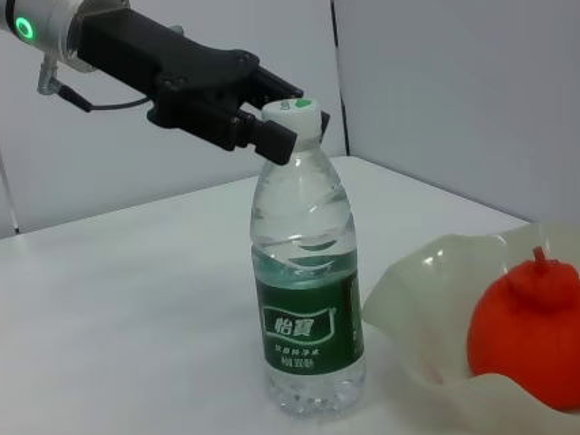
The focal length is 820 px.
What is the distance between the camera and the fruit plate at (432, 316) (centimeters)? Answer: 53 centimeters
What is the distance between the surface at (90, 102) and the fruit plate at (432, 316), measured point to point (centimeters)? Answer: 49 centimeters
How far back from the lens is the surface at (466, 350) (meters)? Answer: 0.50 meters
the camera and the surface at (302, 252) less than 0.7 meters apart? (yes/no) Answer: Yes
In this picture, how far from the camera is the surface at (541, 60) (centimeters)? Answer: 67 centimeters
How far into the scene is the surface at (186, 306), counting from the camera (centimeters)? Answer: 65 centimeters
